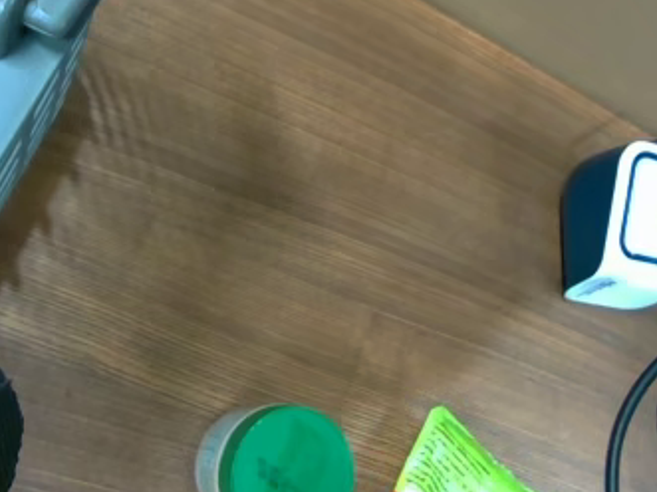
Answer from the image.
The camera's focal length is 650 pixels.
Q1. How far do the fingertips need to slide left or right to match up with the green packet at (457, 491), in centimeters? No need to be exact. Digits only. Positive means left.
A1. -7

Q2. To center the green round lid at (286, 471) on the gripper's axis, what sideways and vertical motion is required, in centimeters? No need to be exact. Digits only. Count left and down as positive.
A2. [3, 20]

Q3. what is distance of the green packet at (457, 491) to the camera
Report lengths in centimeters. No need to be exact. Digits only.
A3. 41

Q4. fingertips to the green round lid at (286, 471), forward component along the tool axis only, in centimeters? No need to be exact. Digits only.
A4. 15

